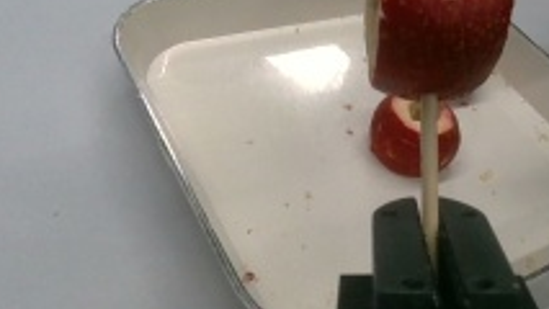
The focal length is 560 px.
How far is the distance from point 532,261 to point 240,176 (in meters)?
0.093

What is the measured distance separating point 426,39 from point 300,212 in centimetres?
9.3

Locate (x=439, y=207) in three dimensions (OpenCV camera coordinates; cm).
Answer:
(2.8, 0.9, 9.2)

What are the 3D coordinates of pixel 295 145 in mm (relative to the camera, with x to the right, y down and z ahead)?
(7, -3, 186)

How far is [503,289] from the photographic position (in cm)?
6.7

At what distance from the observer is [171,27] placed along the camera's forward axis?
0.214 meters

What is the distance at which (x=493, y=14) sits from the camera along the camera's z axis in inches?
3.15

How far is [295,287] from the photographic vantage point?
0.487 feet

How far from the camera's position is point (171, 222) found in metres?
0.164

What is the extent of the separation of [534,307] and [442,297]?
0.014m

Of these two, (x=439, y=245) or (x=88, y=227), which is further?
(x=88, y=227)

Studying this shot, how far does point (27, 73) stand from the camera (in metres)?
0.204

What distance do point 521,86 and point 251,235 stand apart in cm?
13.1

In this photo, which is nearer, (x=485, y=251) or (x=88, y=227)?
(x=485, y=251)

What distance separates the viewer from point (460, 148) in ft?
0.629

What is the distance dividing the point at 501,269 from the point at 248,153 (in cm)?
11.8

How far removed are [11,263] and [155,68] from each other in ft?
0.276

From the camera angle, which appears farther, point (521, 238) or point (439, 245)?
point (521, 238)

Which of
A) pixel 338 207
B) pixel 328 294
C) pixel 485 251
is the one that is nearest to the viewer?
pixel 485 251

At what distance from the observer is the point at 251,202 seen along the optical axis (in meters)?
0.168

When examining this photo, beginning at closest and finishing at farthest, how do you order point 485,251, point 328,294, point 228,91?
1. point 485,251
2. point 328,294
3. point 228,91

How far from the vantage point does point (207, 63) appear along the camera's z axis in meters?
0.213

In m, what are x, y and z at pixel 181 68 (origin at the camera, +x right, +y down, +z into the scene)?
(-0.032, -0.030, 0.209)
